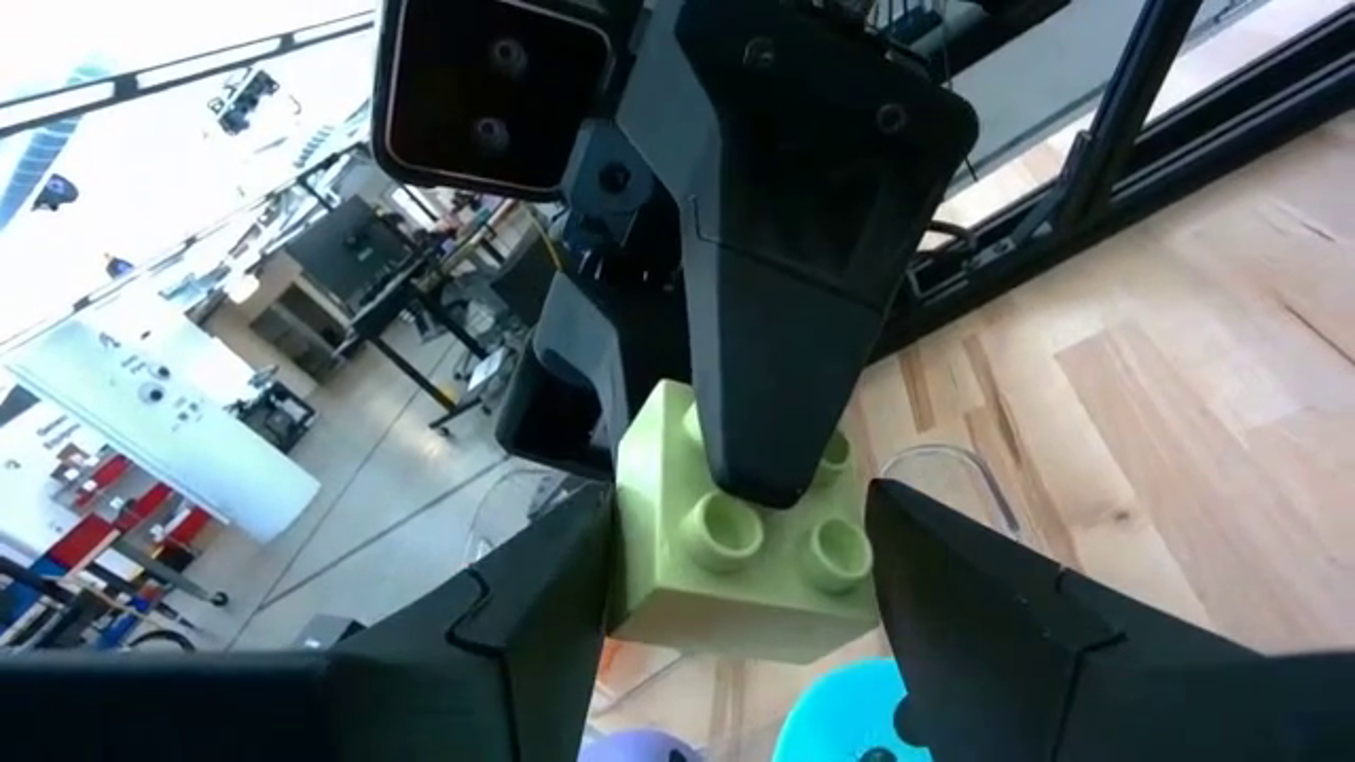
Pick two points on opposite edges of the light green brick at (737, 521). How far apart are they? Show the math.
Actual span ≈ 3.2 cm
Opposite edges: (622, 519), (861, 525)
Apparent span = √((861 - 622)² + (525 - 519)²) = 239 px
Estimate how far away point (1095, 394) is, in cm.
35.0
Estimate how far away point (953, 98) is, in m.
0.111
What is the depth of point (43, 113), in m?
3.510
